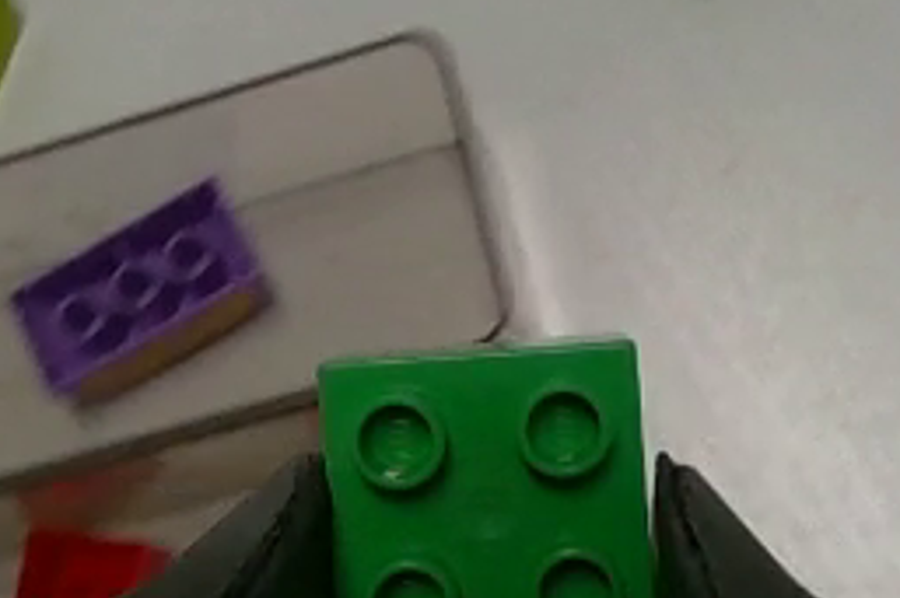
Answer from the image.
### Width across the purple lego seen at (141, 302), please.
3.8 cm

### I'd like the real length of the purple lego seen at (141, 302), please.
6.2 cm

